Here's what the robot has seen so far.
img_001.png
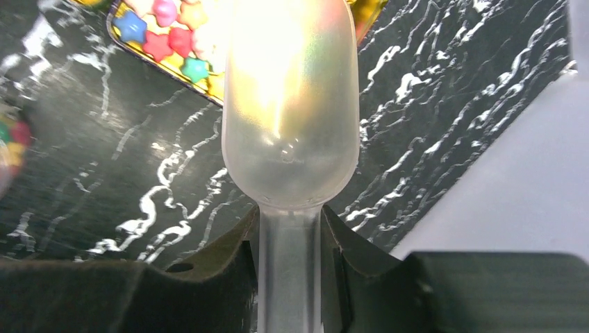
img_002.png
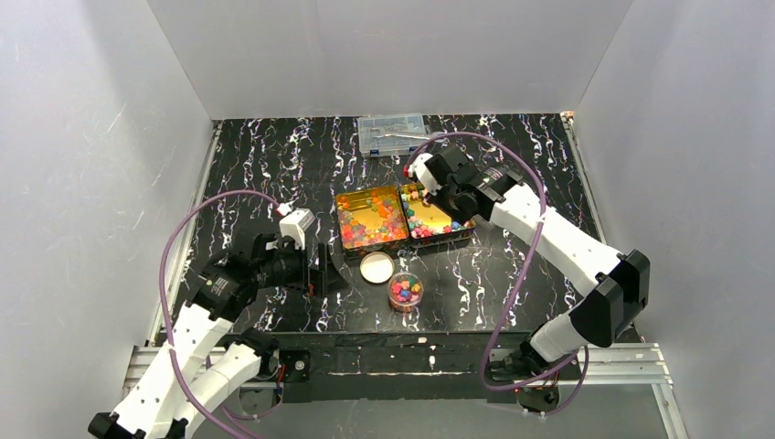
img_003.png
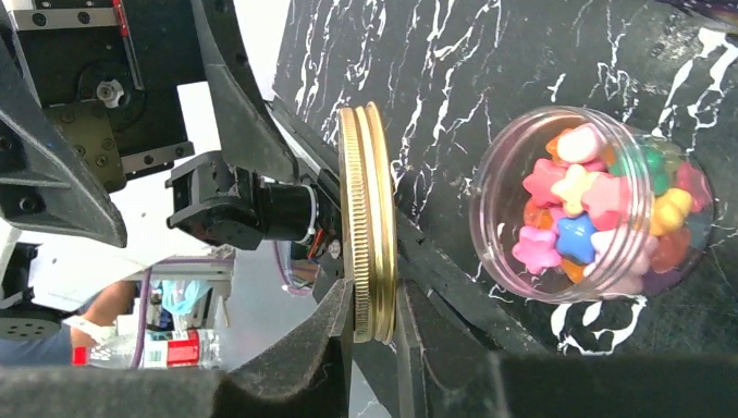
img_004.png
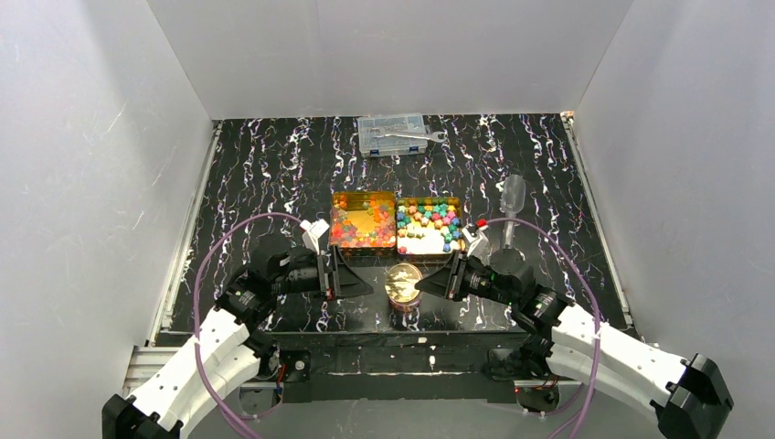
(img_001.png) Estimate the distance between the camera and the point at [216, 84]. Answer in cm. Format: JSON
{"value_cm": 27.4}
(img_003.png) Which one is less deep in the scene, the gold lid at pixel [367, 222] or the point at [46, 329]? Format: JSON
{"value": "gold lid at pixel [367, 222]"}
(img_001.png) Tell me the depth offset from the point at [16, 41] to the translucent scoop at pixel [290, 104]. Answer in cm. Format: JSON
{"value_cm": -9.9}
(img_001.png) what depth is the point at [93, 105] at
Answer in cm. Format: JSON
{"value_cm": 25.0}
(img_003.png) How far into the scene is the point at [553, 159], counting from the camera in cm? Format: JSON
{"value_cm": 22.0}
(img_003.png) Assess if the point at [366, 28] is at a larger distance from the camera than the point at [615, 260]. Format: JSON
{"value": true}
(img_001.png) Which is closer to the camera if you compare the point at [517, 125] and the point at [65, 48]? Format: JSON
{"value": "point at [65, 48]"}
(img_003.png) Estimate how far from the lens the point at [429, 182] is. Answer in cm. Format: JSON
{"value_cm": 36.5}
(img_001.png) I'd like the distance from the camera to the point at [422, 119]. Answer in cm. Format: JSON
{"value_cm": 42.5}
